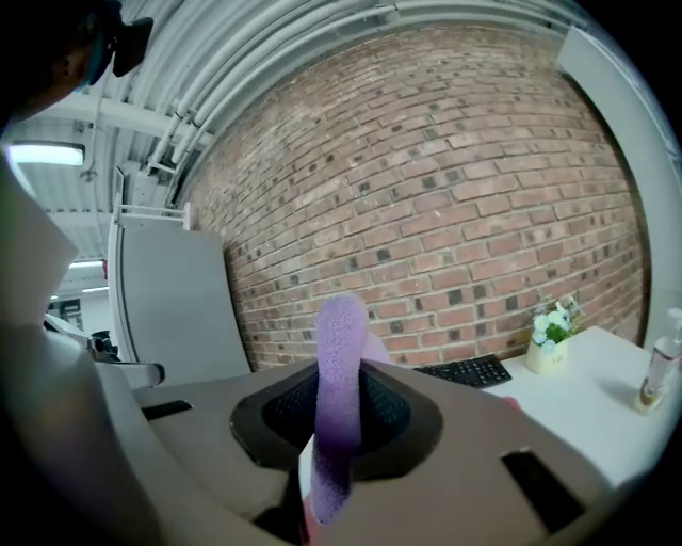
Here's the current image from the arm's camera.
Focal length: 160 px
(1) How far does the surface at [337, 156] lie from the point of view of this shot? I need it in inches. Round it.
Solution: Around 21 in.
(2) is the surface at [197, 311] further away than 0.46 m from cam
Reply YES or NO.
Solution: YES.
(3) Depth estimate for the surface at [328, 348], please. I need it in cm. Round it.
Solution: The camera is 9 cm from the surface at [328, 348].
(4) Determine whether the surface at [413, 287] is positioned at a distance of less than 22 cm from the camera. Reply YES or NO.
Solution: NO.
